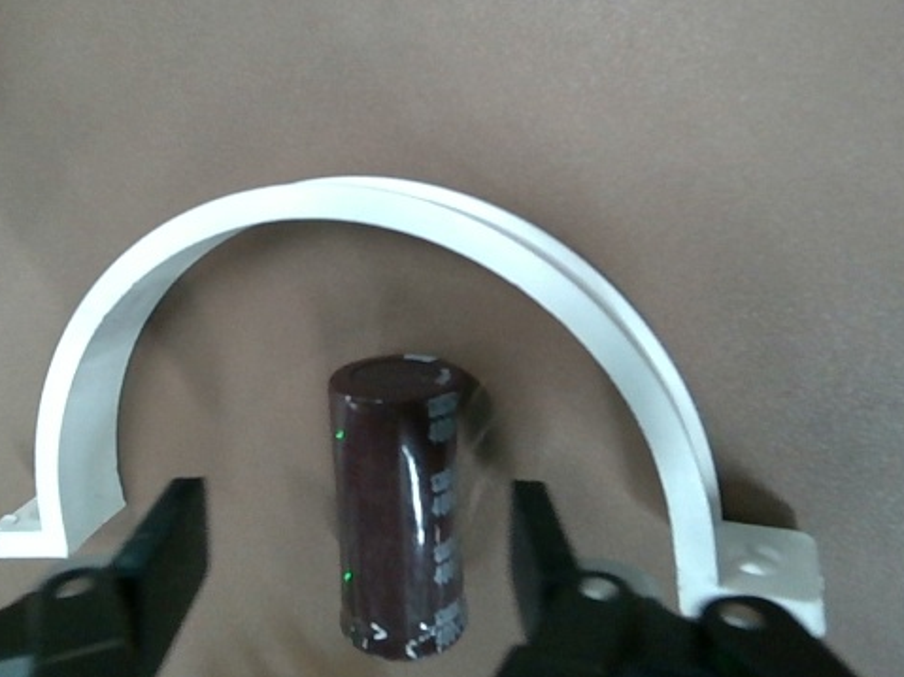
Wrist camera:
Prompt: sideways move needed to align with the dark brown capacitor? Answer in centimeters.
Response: 1.0 cm right

